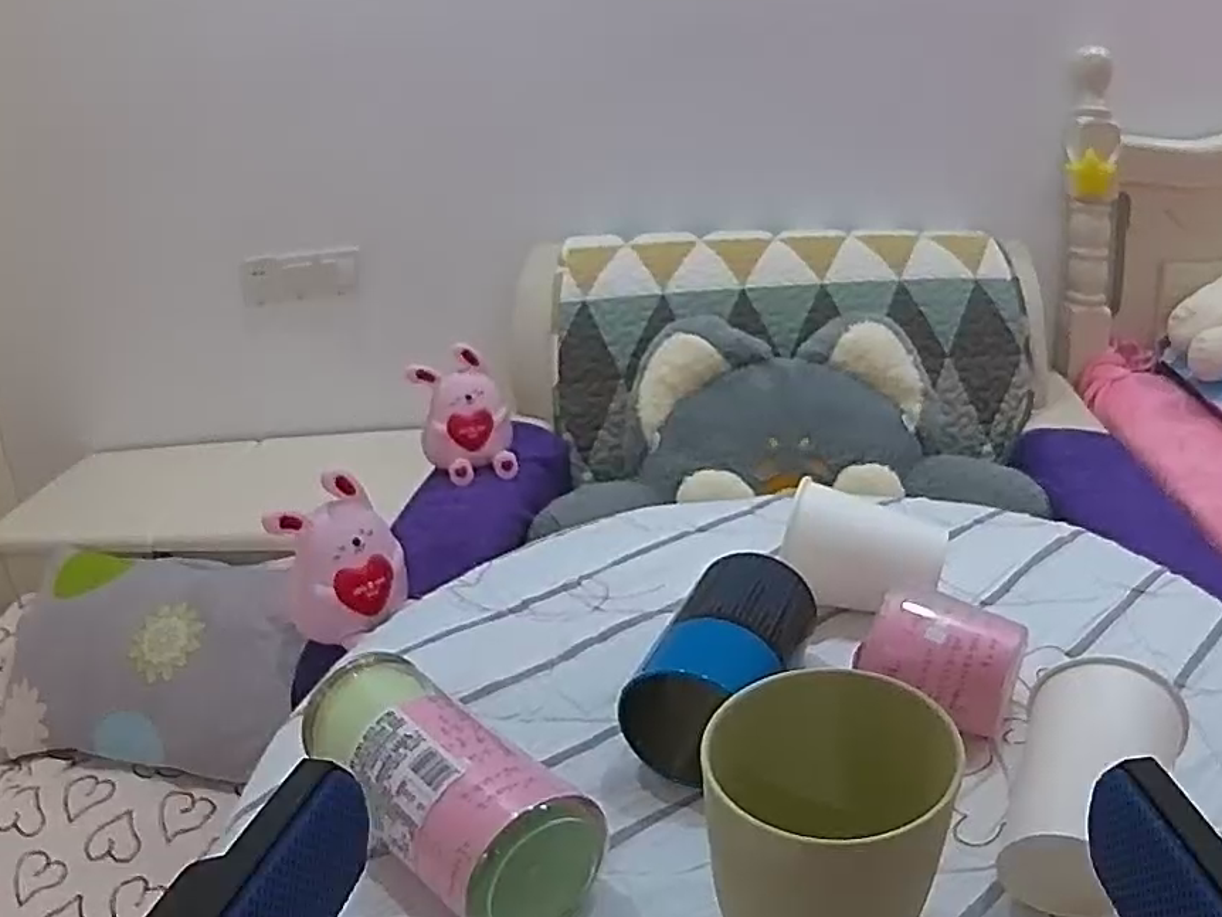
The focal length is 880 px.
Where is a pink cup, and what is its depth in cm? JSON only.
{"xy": [957, 654], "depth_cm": 37.3}
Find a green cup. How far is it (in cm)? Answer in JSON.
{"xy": [831, 774], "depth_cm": 29.3}
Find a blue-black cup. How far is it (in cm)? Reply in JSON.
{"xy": [744, 614], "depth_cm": 39.1}
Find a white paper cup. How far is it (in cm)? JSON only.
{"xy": [1099, 710], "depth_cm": 30.9}
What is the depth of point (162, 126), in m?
1.20
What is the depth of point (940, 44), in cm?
112.9
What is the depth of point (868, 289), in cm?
116.2
